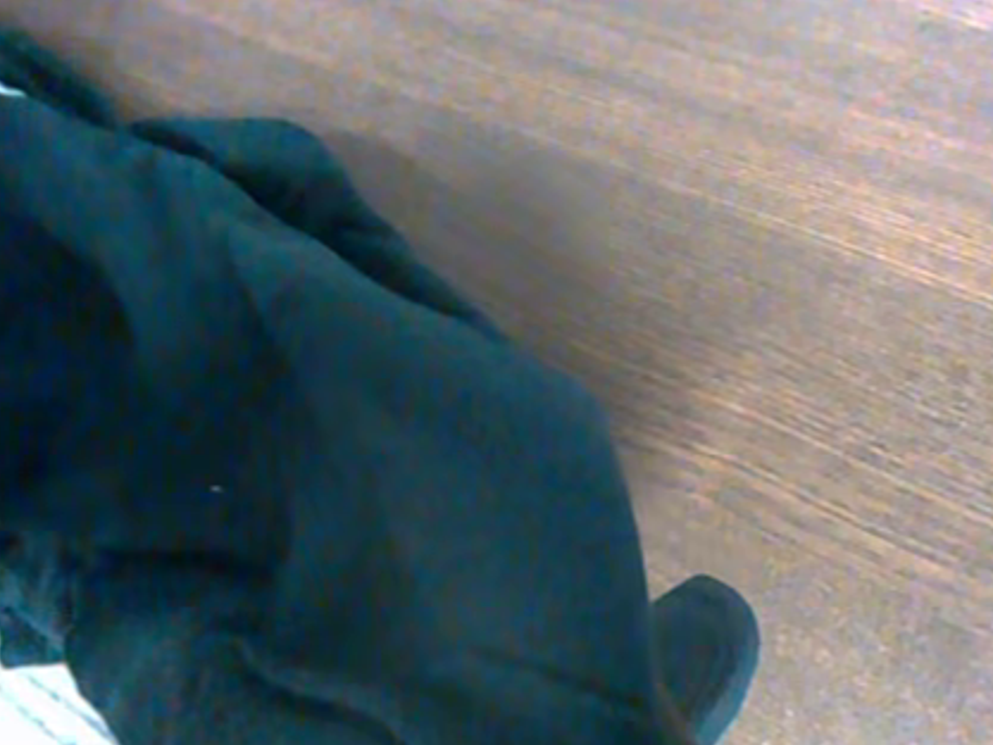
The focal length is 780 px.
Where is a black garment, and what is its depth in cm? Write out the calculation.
Location: (294, 481)
Opposite edges: (14, 664), (405, 251)
Size in the image = sqrt((405 - 14)**2 + (664 - 251)**2) = 569 px
Real size ~ 19.5 cm
Depth = focal length * real size / size in the image = 780 * 19.5 / 569 = 26.7 cm
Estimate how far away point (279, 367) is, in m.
0.255
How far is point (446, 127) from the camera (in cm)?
31.1
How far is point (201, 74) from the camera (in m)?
0.333
